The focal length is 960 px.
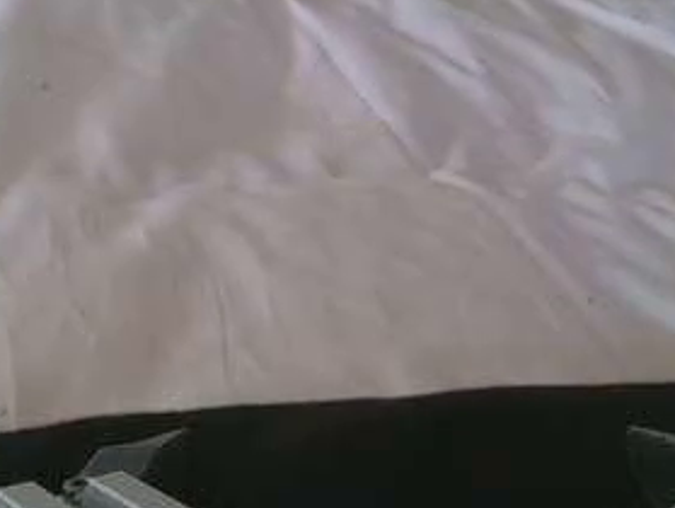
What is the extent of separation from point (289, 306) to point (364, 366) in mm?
40

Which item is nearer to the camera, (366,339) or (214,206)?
(366,339)

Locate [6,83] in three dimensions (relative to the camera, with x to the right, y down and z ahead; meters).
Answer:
(-0.164, -0.085, 0.476)

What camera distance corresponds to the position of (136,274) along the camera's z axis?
34.3 centimetres

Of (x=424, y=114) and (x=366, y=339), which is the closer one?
(x=366, y=339)

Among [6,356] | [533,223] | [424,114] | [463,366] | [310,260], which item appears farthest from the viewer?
[424,114]

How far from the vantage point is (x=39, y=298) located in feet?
1.055

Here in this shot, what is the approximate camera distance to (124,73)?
52.4cm

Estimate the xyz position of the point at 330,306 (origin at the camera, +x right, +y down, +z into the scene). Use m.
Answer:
(-0.002, 0.019, 0.344)

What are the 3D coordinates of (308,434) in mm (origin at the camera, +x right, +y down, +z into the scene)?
(-7, 47, 250)

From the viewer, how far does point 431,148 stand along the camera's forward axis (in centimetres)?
52.3

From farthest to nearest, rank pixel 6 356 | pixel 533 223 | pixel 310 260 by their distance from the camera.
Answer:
pixel 533 223, pixel 310 260, pixel 6 356

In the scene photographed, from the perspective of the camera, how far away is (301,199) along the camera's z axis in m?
0.418

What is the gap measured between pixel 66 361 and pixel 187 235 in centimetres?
9.0

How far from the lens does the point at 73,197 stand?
0.396 metres

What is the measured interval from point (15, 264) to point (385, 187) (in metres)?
0.178

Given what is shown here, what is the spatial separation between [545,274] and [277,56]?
279 millimetres

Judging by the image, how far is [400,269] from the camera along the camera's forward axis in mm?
375

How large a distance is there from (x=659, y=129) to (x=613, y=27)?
0.318 metres

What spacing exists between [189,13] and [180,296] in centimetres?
33.9

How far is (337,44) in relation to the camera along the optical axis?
0.634m

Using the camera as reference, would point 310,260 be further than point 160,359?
Yes

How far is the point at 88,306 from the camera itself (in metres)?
0.322
